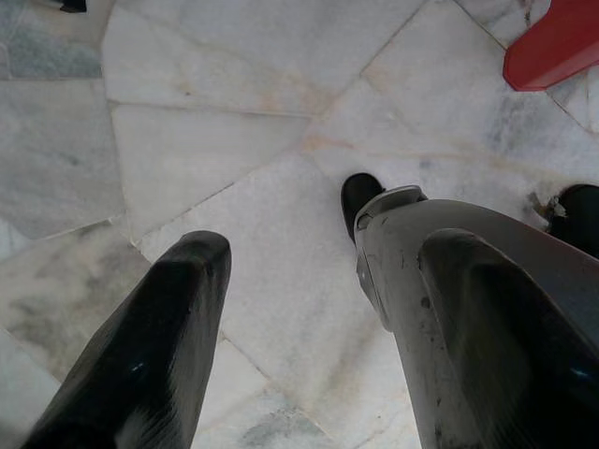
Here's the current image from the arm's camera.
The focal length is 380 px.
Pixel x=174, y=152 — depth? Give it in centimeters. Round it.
62 cm

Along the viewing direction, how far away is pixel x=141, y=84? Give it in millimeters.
615 mm

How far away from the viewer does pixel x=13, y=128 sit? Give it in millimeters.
645 mm

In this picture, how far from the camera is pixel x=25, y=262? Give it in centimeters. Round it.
67 cm

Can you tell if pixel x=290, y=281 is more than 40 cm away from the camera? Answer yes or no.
Yes

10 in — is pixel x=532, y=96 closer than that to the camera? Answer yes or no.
No

